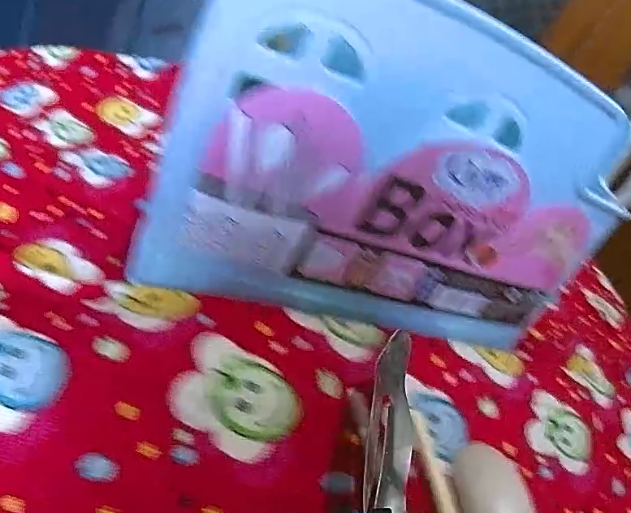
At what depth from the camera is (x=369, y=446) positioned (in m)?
0.133

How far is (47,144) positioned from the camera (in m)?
0.253

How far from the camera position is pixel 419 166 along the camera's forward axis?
0.536ft

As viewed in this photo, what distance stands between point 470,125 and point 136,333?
126mm

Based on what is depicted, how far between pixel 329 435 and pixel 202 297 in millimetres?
68

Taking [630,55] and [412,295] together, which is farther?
[630,55]

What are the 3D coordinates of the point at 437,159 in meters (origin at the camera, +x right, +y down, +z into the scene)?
(0.039, -0.033, 0.162)

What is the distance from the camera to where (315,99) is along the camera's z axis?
149 millimetres

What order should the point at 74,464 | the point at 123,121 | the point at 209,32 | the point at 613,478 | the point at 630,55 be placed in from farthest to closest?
the point at 630,55
the point at 123,121
the point at 613,478
the point at 209,32
the point at 74,464

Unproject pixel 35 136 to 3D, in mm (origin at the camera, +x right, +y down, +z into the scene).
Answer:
(-160, -79, 254)

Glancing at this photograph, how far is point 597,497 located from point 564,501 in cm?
2.3

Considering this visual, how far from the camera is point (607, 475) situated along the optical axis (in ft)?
0.629

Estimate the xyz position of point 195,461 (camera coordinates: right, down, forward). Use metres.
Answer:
(-0.036, 0.057, 0.132)

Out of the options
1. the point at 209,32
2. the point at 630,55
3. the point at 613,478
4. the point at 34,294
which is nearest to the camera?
the point at 209,32

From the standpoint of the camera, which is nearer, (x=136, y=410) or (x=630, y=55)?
(x=136, y=410)

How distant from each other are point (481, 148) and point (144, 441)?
140 mm

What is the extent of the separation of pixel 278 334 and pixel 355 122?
7.7cm

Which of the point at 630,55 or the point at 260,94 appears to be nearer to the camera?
the point at 260,94

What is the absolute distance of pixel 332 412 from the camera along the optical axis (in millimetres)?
160

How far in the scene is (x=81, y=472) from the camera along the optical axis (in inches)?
4.62

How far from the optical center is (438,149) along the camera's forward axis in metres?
0.160

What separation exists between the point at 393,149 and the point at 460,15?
50mm

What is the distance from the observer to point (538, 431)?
0.637 feet
